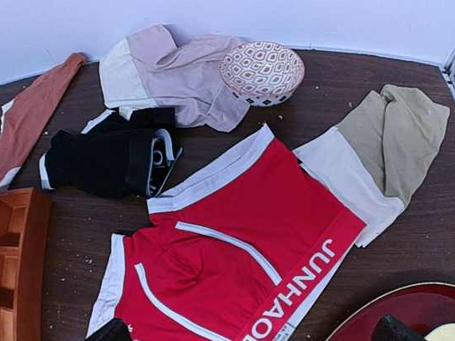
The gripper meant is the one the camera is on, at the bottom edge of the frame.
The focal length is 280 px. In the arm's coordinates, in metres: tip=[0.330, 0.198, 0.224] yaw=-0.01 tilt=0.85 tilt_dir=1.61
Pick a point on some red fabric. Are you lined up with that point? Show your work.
Red fabric: at (274, 208)
Spot straight below the gripper: (262, 320)
Offset right in the picture ≈ 0.018 m
Offset up in the picture ≈ 0.128 m
Picture right, in the arm's axes = (cos(yaw), sin(yaw)) = (cos(-0.01), sin(-0.01)) = (1.000, -0.010)
Picture up, in the arm's axes = (-sin(yaw), cos(yaw)) = (0.010, 1.000)
Move = offset right × picture right + offset up × picture up = 0.018 × (1.000, -0.010) + 0.128 × (0.010, 1.000) = (0.019, 0.128) m
New position = tip + move = (0.330, 0.198) + (0.019, 0.128) = (0.349, 0.326) m
Distance to move = √(0.019² + 0.128²) = 0.129 m
Lined up (within 0.02 m)? 0.129 ≥ 0.02, so no
